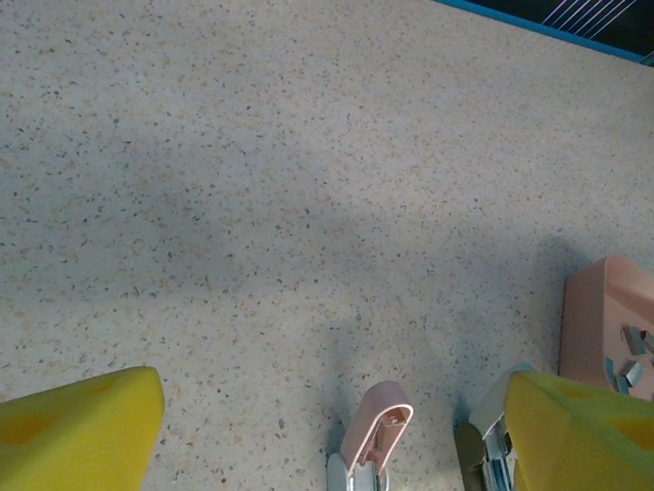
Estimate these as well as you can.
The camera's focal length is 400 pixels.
Counting only the direction the gripper points, the pink tray at 591,307 is ahead of the jaw tips by 205 millimeters.
Relative to the end effector, the little staples at 634,373 falls on the right.
The side-to-side move that centers the gripper on the pink tray at 591,307 is 215 millimeters right.
Depth-wise, along the approach, the little staples at 634,373 lies in front of the fingers by 206 millimeters.
